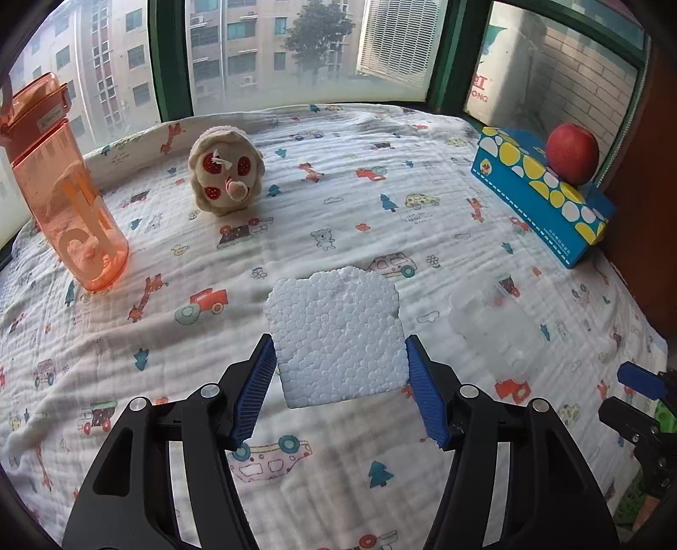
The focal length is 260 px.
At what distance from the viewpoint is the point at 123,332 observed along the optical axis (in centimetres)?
15.7

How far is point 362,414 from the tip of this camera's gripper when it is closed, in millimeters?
60

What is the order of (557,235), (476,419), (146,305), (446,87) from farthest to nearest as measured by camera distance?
1. (446,87)
2. (557,235)
3. (146,305)
4. (476,419)

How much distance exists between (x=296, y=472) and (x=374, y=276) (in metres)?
0.126

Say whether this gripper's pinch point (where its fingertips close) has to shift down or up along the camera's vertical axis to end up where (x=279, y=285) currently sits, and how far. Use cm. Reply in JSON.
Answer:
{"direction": "up", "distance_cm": 2.9}

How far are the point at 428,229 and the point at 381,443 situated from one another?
205 mm

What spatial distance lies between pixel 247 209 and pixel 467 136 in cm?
46.7

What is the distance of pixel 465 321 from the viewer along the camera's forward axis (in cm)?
19.6

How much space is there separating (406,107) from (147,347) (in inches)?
26.15

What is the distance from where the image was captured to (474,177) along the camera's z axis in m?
0.347

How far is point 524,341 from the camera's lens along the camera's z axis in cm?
18.5

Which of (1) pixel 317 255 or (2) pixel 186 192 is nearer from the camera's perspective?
(1) pixel 317 255

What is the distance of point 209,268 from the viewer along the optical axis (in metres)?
0.207

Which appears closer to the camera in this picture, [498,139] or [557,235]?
[557,235]

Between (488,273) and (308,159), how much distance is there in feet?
0.865

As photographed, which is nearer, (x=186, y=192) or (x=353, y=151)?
(x=186, y=192)

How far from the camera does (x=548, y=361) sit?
0.173 meters

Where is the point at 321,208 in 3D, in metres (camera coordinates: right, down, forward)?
(-0.020, -0.067, 0.264)

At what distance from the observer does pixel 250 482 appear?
0.371ft

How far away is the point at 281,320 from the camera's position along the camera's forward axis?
0.368 feet

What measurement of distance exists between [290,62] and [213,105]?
0.512 ft

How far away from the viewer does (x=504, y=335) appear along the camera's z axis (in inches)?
7.45

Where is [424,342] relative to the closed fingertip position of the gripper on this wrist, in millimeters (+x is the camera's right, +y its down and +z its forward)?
(62, 17, 52)

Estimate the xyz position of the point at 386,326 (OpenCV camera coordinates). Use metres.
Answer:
(0.021, 0.024, 0.115)

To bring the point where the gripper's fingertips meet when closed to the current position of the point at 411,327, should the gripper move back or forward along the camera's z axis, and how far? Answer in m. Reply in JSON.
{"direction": "forward", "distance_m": 0.060}

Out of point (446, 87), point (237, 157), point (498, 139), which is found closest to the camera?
point (237, 157)

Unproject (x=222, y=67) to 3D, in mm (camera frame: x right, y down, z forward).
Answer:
(-192, -334, 292)
